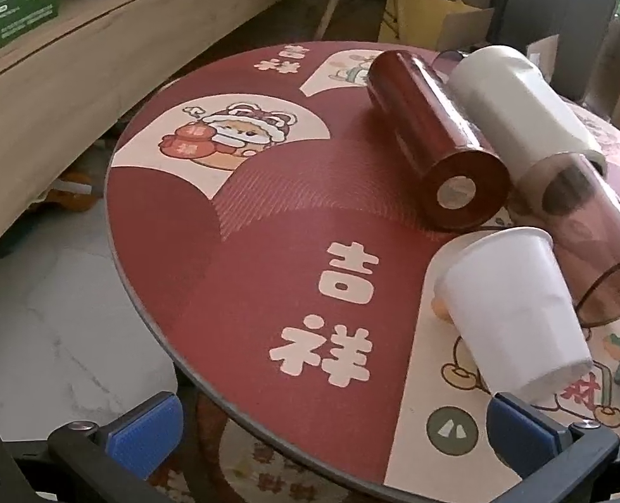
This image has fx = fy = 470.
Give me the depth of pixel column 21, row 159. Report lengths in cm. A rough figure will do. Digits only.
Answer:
60
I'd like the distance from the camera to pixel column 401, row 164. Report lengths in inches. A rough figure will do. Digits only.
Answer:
14
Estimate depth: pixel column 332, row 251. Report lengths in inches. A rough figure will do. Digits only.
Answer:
11
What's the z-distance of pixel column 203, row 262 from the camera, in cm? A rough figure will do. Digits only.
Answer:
25
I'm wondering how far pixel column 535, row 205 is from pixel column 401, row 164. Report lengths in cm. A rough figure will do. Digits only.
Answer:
12
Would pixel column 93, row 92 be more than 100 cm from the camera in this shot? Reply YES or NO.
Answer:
NO
